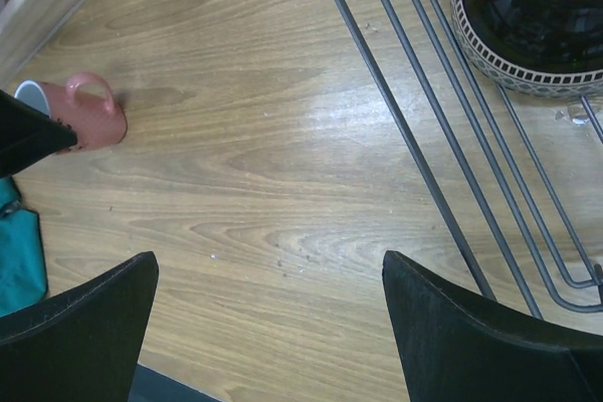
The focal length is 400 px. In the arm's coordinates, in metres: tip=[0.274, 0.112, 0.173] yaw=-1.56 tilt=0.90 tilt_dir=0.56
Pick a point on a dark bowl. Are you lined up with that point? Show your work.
Dark bowl: pixel (528, 21)
Going straight down, the gripper lands at: (399, 210)
Gap right in the image ≈ 0.076 m
Gap up in the image ≈ 0.094 m
Image right, in the arm's axes = (cos(yaw), sin(yaw)) = (cos(-1.56), sin(-1.56)) = (0.011, -1.000)
Image up, in the arm's axes = (-sin(yaw), cos(yaw)) = (1.000, 0.011)
Move = gap right * image right + gap up * image up = 0.076 * (0.011, -1.000) + 0.094 * (1.000, 0.011) = (0.095, -0.075) m
Target = tip + move = (0.274, 0.112) + (0.095, -0.075) = (0.369, 0.037) m
Distance to move = sqrt(0.095^2 + (-0.075)^2) = 0.121 m
Lined up (within 0.02 m)? 0.121 >= 0.02, so no
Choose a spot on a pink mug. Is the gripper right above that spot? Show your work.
Pink mug: pixel (96, 121)
Going straight down, the gripper lands at: (399, 210)
Gap right in the image ≈ -0.285 m
Gap up in the image ≈ 0.075 m
Image right, in the arm's axes = (cos(yaw), sin(yaw)) = (cos(-1.56), sin(-1.56)) = (0.011, -1.000)
Image up, in the arm's axes = (-sin(yaw), cos(yaw)) = (1.000, 0.011)
Move = gap right * image right + gap up * image up = -0.285 * (0.011, -1.000) + 0.075 * (1.000, 0.011) = (0.072, 0.286) m
Target = tip + move = (0.274, 0.112) + (0.072, 0.286) = (0.346, 0.398) m
Distance to move = sqrt(0.072^2 + 0.286^2) = 0.295 m
Lined up (within 0.02 m)? 0.295 >= 0.02, so no
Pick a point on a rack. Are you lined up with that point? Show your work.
Rack: pixel (465, 96)
Going straight down, the gripper lands at: (399, 210)
Gap right in the image ≈ 0.045 m
Gap up in the image ≈ 0.072 m
Image right, in the arm's axes = (cos(yaw), sin(yaw)) = (cos(-1.56), sin(-1.56)) = (0.011, -1.000)
Image up, in the arm's axes = (-sin(yaw), cos(yaw)) = (1.000, 0.011)
Move = gap right * image right + gap up * image up = 0.045 * (0.011, -1.000) + 0.072 * (1.000, 0.011) = (0.072, -0.044) m
Target = tip + move = (0.274, 0.112) + (0.072, -0.044) = (0.346, 0.068) m
Distance to move = sqrt(0.072^2 + (-0.044)^2) = 0.084 m
Lined up (within 0.02 m)? 0.084 >= 0.02, so no
